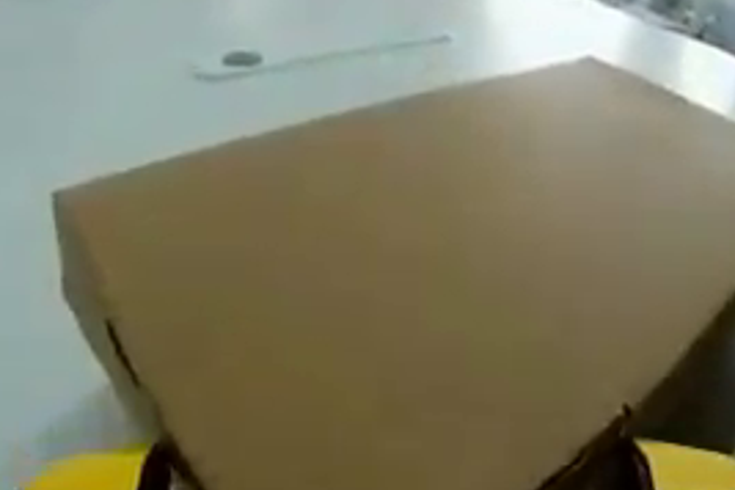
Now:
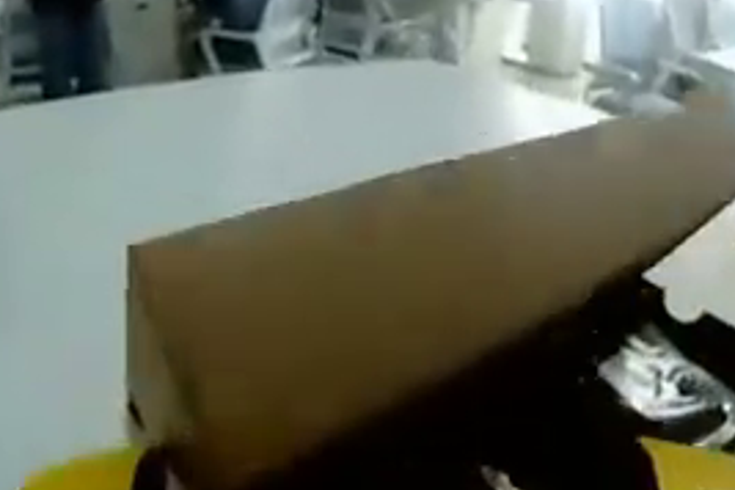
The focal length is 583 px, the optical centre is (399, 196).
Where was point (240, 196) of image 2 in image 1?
[211, 50]
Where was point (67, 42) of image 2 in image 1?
out of view
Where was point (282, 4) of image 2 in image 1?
out of view
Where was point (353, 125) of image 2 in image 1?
out of view
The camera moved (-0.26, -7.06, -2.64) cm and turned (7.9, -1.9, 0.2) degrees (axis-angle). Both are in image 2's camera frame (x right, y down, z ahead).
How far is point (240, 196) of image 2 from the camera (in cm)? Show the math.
Match in image 1: (211, 50)
Lens distortion: too large to triangulate
Estimated depth ≈ 60.7 cm
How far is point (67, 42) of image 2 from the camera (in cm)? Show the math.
Match in image 1: out of view, so can't triangulate
Estimated depth ≈ 235.3 cm
